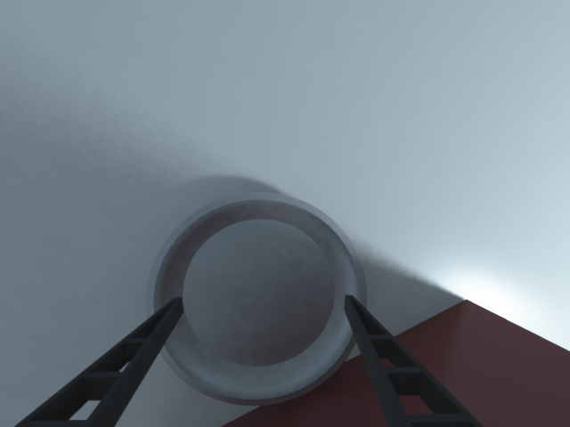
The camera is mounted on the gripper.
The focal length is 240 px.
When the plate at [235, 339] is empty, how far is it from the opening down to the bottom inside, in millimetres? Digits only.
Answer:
12
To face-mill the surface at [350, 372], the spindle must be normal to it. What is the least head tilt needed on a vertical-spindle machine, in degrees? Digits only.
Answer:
90
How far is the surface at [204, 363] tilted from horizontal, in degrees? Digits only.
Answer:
30
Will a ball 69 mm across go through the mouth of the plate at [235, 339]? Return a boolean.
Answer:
True
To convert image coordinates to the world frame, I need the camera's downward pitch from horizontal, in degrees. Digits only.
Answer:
84
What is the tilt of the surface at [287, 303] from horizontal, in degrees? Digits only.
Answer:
0
